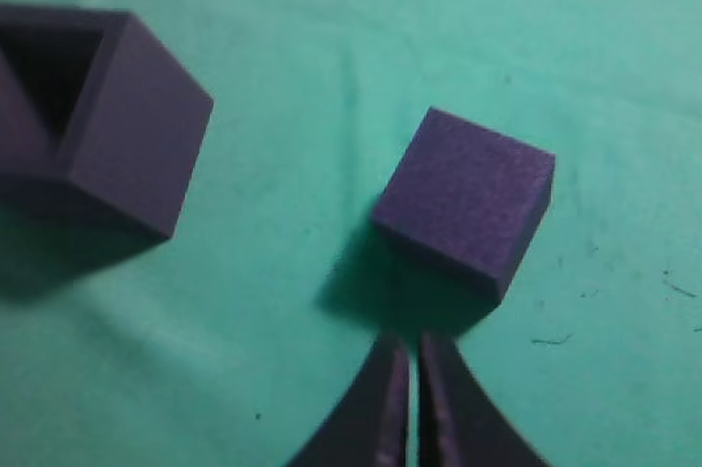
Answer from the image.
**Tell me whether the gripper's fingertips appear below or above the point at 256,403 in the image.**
above

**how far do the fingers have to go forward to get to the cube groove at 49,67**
7.9 in

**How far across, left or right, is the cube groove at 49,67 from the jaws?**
left 6.3 in

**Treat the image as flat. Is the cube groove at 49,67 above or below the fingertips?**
above

